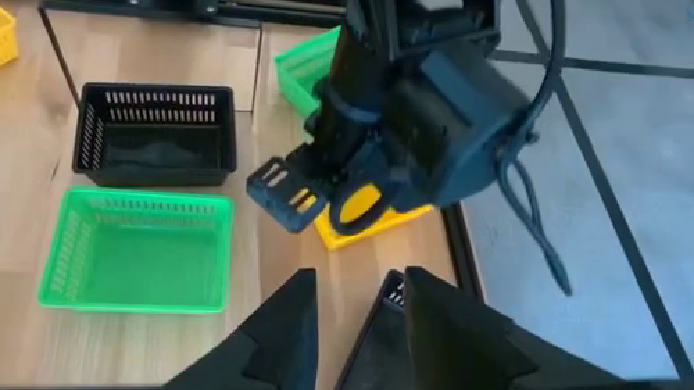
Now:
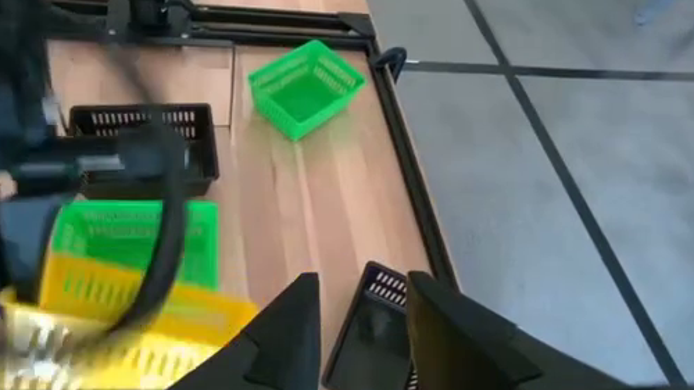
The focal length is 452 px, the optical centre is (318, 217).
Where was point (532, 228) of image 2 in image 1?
[559, 229]
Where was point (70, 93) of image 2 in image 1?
[84, 68]
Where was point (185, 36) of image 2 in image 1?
[211, 10]
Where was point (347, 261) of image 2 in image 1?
[368, 269]
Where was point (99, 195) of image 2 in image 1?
[109, 182]
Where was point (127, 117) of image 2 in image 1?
[143, 97]
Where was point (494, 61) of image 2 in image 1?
[534, 50]
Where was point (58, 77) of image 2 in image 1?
[73, 50]
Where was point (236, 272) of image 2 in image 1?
[249, 271]
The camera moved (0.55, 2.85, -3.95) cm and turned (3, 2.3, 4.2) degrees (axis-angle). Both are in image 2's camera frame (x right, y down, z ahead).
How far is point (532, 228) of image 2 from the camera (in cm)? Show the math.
In image 1: (559, 229)
Lens distortion: small
Without the rotation = (559, 229) rotated by (-3, -2.3, -4.2) degrees = (538, 236)
Shift in y = 236 − 228 = 8 px, too small to triangulate
Depth by eye ≈ 184.7 cm
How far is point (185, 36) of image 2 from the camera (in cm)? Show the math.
In image 1: (211, 10)
Lens distortion: small
Without the rotation = (211, 10) rotated by (-3, -2.3, -4.2) degrees = (180, 45)
Shift in y = 45 − 36 = 9 px, too small to triangulate
Depth by eye ≈ 72.5 cm
